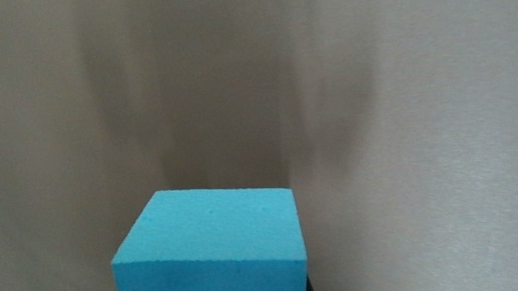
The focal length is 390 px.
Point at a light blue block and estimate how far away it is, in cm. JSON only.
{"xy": [208, 265], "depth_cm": 11.4}
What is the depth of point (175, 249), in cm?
12.0
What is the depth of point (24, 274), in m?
0.272
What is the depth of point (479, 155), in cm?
16.9
